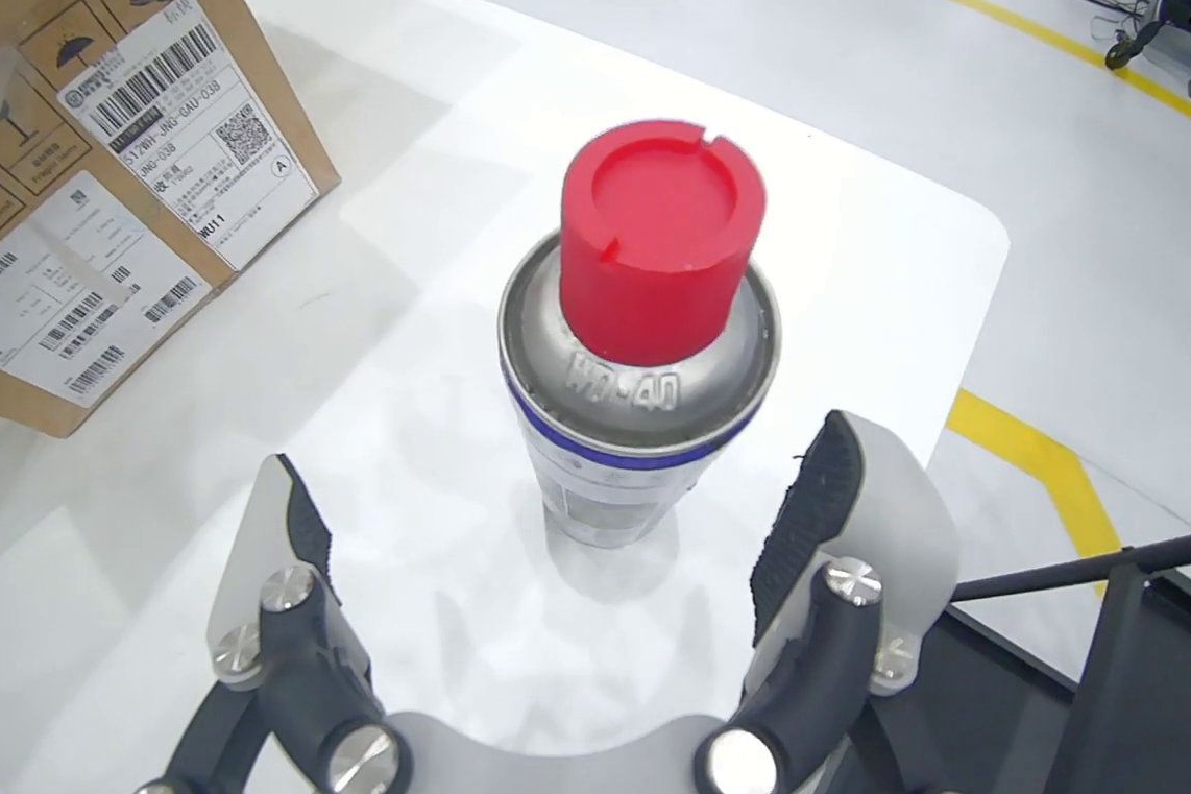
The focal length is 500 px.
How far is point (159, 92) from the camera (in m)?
0.217
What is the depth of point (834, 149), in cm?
32.7
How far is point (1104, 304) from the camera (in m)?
0.988
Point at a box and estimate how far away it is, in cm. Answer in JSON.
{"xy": [156, 147], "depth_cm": 23.0}
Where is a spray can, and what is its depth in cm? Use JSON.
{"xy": [638, 328], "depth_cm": 8.4}
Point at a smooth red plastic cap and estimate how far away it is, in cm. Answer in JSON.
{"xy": [661, 213], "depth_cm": 7.6}
